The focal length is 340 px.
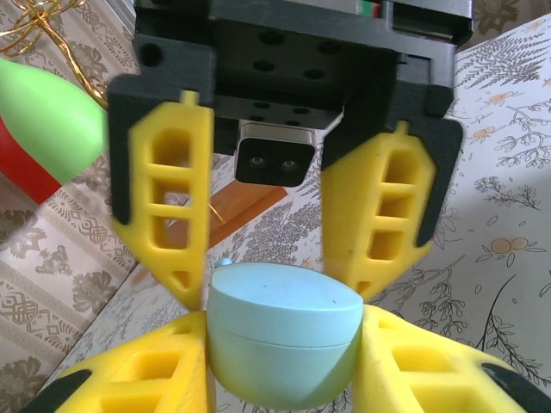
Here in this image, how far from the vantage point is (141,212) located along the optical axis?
88mm

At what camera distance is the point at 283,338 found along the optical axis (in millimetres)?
68

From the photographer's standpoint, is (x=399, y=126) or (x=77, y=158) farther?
(x=77, y=158)

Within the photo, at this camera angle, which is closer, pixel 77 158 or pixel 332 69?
pixel 332 69

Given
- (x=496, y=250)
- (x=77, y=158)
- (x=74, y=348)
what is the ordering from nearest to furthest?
(x=496, y=250), (x=77, y=158), (x=74, y=348)

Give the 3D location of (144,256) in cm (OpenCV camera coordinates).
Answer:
(-3.7, 1.4, 9.2)

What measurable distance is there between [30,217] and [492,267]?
551mm

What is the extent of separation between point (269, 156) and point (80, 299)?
0.46 m

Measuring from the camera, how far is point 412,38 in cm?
9.0

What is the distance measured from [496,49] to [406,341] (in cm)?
47.0

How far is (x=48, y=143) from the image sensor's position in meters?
0.30

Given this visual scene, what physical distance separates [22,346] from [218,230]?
0.29 meters

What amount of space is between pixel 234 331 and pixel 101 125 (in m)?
0.32

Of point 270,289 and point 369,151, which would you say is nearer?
point 270,289

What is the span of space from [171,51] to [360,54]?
5.0 cm

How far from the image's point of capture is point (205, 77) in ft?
0.28

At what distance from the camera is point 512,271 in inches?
7.78

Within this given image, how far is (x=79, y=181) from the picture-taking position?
1.737 feet

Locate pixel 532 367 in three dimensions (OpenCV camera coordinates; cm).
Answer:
(12.1, 7.7, 15.9)

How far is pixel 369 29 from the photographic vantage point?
0.287 ft

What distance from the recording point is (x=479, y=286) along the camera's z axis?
20.2cm

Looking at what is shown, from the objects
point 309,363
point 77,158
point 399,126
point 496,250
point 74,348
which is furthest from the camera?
point 74,348

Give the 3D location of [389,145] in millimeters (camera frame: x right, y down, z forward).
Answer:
(31, -17, 94)
